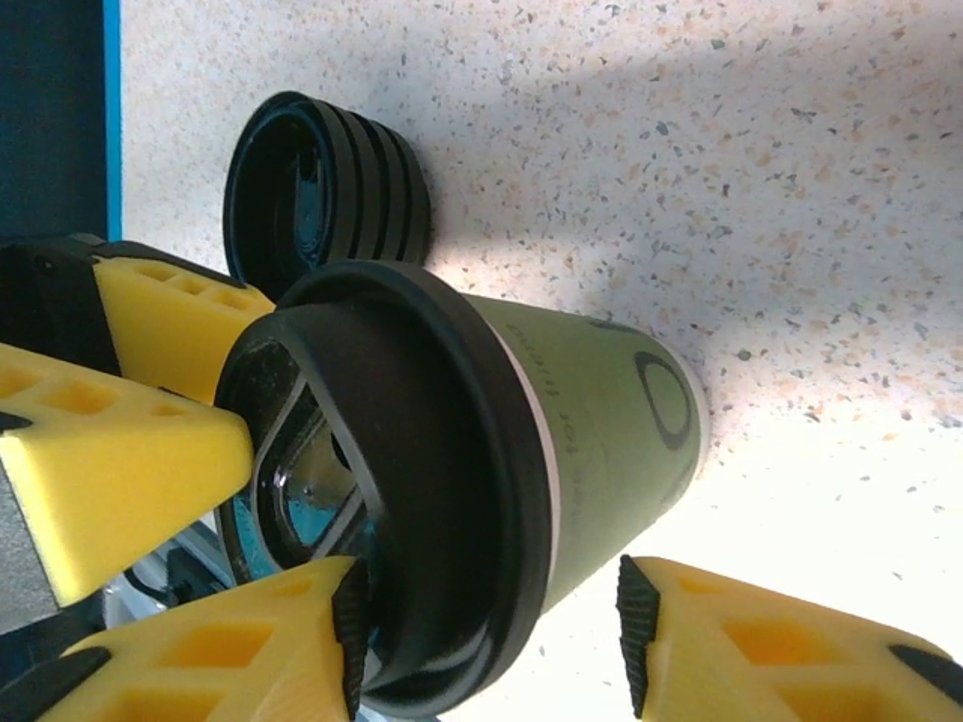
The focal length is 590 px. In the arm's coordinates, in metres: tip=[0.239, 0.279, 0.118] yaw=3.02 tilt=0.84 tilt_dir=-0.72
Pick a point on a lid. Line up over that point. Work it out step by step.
Lid: at (325, 184)
Going straight down, the gripper lands at: (492, 585)
Offset right in the picture ≈ -0.128 m
Offset up in the picture ≈ 0.098 m
Picture right, in the arm's axes = (cos(yaw), sin(yaw)) = (cos(3.02), sin(3.02)) = (-0.993, 0.121)
Picture up, in the arm's axes = (-sin(yaw), cos(yaw)) = (-0.121, -0.993)
Move = offset right × picture right + offset up × picture up = -0.128 × (-0.993, 0.121) + 0.098 × (-0.121, -0.993) = (0.115, -0.113) m
New position = tip + move = (0.239, 0.279) + (0.115, -0.113) = (0.354, 0.166) m
Distance to move = √(0.115² + (-0.113)²) = 0.161 m
Already lined up (within 0.02 m)? 0.161 ≥ 0.02, so no
